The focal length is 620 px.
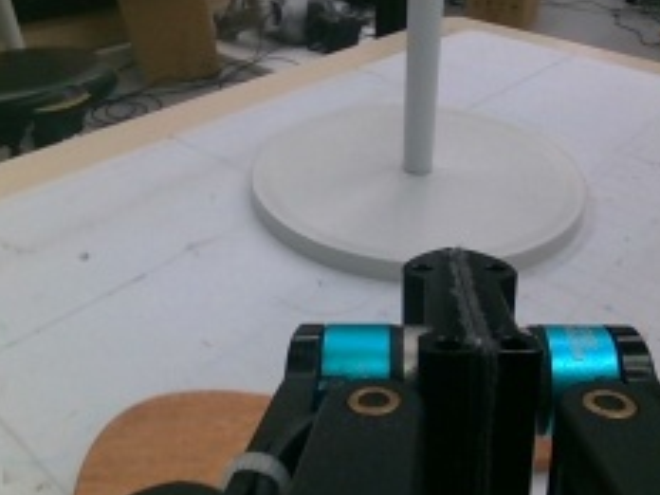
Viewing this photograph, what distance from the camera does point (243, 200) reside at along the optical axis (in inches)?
15.13

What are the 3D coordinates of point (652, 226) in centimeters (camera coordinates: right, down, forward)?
(19.3, -1.3, 35.1)

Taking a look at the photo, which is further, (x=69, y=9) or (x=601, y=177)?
(x=69, y=9)

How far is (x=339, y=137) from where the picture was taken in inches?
17.02

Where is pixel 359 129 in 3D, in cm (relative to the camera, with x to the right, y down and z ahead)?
(2.2, -8.4, 44.4)

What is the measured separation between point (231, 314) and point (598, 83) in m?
0.43

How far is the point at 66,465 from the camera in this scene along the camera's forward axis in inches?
9.05

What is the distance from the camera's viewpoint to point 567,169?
0.39 metres

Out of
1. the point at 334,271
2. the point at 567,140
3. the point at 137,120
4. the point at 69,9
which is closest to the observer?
the point at 334,271

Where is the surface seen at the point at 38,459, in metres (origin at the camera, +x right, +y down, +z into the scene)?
(-0.106, 0.077, 0.233)

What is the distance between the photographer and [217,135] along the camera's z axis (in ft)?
1.52

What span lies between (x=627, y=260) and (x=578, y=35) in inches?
115.27

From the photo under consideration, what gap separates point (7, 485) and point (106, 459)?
36mm

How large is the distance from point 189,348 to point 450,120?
0.879ft

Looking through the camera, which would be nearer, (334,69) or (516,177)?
(516,177)

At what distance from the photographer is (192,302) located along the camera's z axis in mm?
305

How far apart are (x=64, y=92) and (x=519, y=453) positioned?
3.863ft

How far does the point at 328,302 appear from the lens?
30.2 cm

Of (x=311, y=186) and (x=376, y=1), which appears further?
(x=376, y=1)

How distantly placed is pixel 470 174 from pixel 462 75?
0.22 metres

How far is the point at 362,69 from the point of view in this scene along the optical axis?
581 millimetres

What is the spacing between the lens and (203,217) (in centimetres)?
36.9

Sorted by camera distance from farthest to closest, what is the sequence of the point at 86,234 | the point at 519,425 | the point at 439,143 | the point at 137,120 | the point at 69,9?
the point at 69,9 > the point at 137,120 > the point at 439,143 > the point at 86,234 > the point at 519,425
